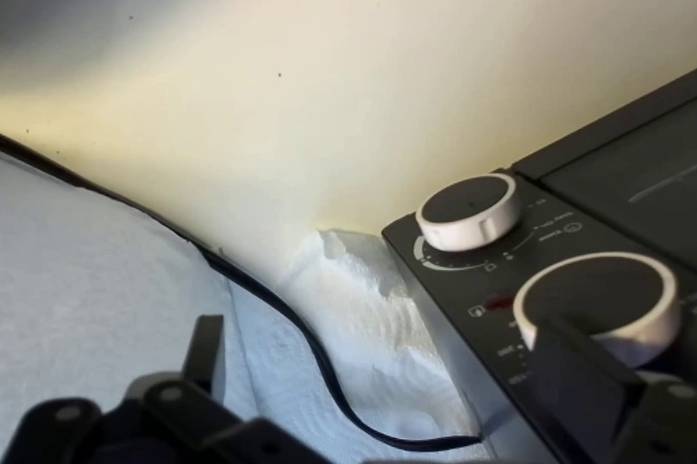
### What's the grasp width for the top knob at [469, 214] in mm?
39 mm

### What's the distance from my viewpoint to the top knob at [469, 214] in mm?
229 mm

